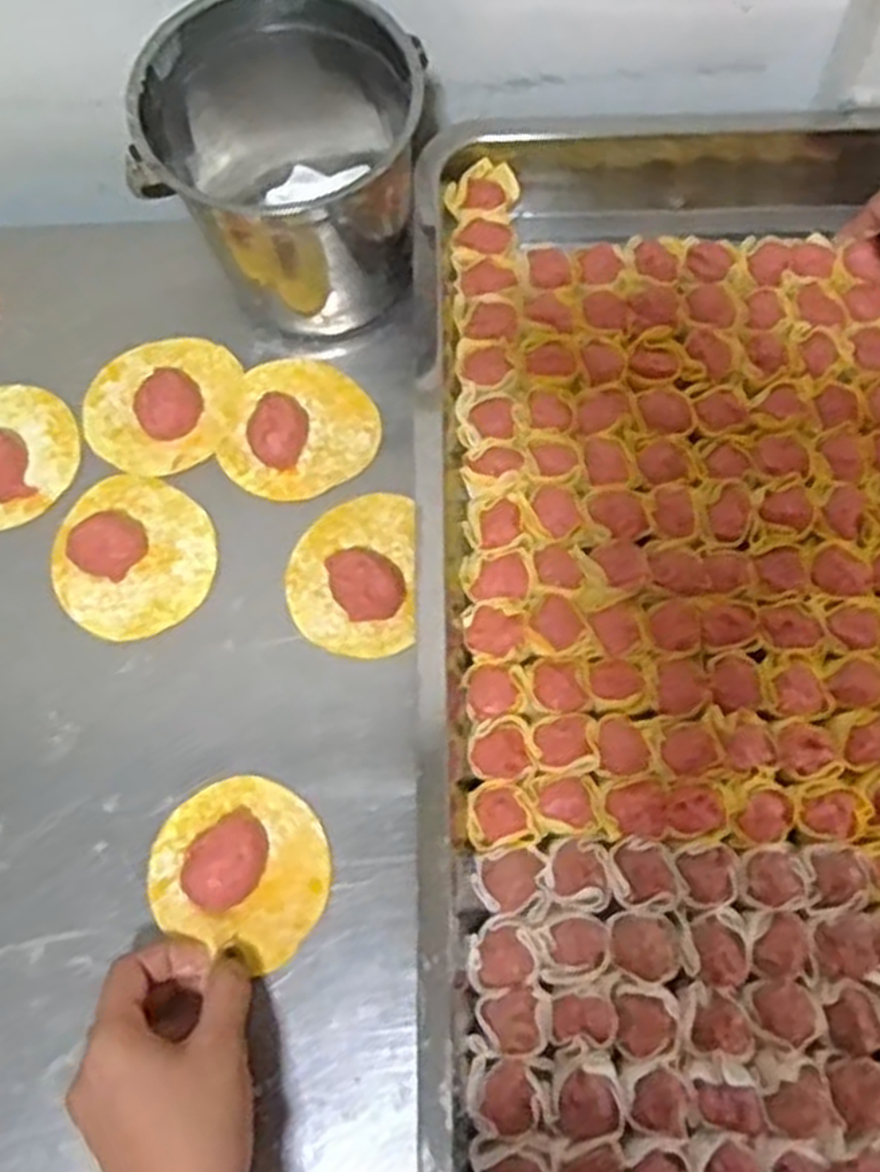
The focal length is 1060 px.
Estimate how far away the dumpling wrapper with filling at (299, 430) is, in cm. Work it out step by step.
Edge pixels: (219, 441), (382, 440)
Physical size: about 8.9 cm
Size in pixels = sqrt((382 - 219)^2 + (441 - 440)^2) = 163 px
Depth = focal length * physical size / size in pixels = 1060 * 8.9 / 163 = 57.9 cm
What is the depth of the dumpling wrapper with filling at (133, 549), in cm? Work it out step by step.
Edge pixels: (127, 475), (127, 644)
Physical size: about 8.9 cm
Size in pixels = 644 - 475 = 169 px
Depth = focal length * physical size / size in pixels = 1060 * 8.9 / 169 = 55.8 cm
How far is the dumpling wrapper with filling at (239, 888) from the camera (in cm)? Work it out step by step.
Edge pixels: (256, 776), (256, 975)
Physical size: about 9.1 cm
Size in pixels = 975 - 776 = 199 px
Depth = focal length * physical size / size in pixels = 1060 * 9.1 / 199 = 48.5 cm
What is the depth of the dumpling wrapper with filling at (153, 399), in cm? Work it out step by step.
Edge pixels: (81, 404), (237, 403)
Physical size: about 8.7 cm
Size in pixels = sqrt((237 - 81)^2 + (404 - 403)^2) = 156 px
Depth = focal length * physical size / size in pixels = 1060 * 8.7 / 156 = 59.1 cm
